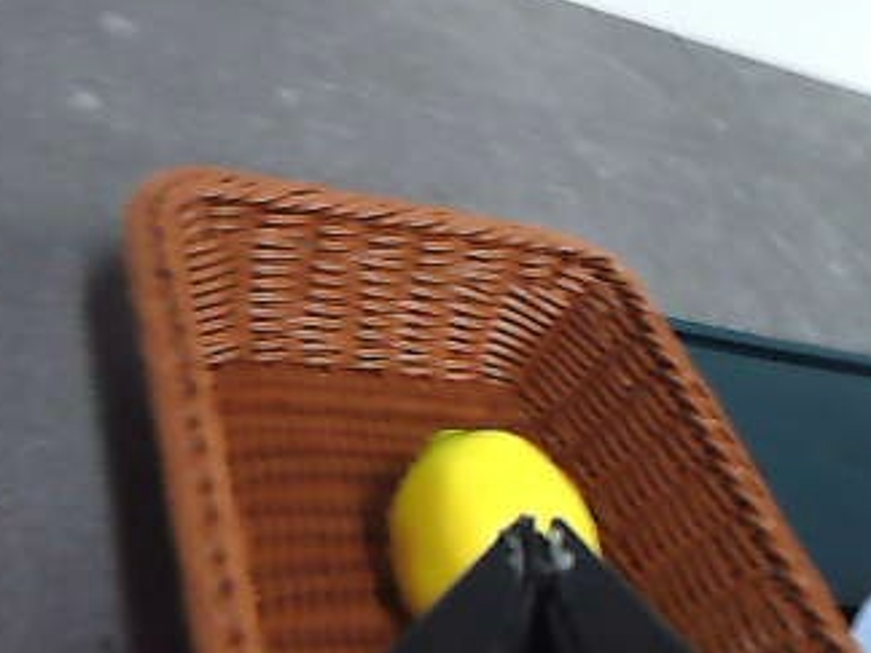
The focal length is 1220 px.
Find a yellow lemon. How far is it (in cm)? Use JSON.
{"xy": [474, 479], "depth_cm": 34.0}
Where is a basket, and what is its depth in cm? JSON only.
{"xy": [323, 326], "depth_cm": 42.6}
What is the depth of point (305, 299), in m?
0.419
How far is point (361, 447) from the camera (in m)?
0.407
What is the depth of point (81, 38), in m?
0.537
